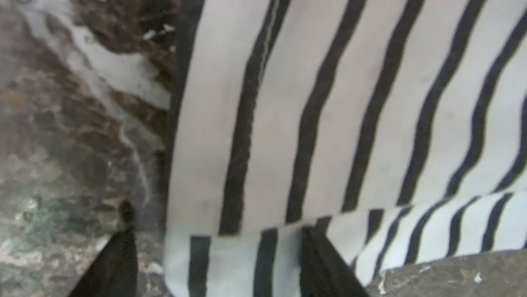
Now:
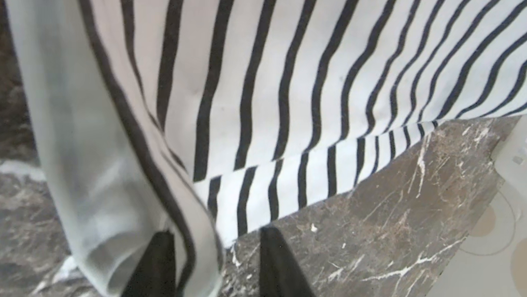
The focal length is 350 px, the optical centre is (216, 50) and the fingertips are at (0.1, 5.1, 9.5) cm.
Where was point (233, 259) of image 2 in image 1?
[380, 285]
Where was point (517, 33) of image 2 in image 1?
out of view
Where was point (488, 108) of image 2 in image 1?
out of view
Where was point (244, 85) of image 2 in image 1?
[483, 86]
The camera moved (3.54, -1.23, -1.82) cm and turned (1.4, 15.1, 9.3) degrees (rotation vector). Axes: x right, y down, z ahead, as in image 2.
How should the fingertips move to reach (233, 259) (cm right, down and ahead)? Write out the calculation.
Match in image 1: (380, 285)
Lens distortion: small
Corrected for the turn = (380, 285) rotated by (-1.4, -15.1, -9.3) degrees = (312, 254)
Parallax in x = 312 - 233 = 79 px
Pixels from centre = 312 - 216 = 96 px
Depth = (focal length · move right - pixels from centre · move ahead) / parallax = (350 · 3.54 - 96 · (-1.82)) / 79 = (1239 - (-174.72)) / 79 = 1413.72 / 79 = 17.9 cm
Right of the camera ≈ 0.9 cm
Down from the camera ≈ 10.0 cm
Offset = (right, down, depth) - fingertips = (0.9, 10.0, 17.9) - (0.1, 5.1, 9.5) = (0.8, 4.9, 8.4) cm
Is that point where the fingertips would close? no
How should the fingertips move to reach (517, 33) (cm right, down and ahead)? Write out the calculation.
Match in image 1: out of view, so can't triangulate
Estimated depth ≈ 18.2 cm
Right of the camera = (x - centre x) · depth / focal length = (517 - 216) · 18.2 / 350 = 15.7 cm
Down from the camera = (y - centre y) · depth / focal length = (33 - 50) · 18.2 / 350 = -0.9 cm
Offset = (right, down, depth) - fingertips = (15.7, -0.9, 18.2) - (0.1, 5.1, 9.5) = (15.6, -6.0, 8.7) cm
Is that point where the fingertips would close? no
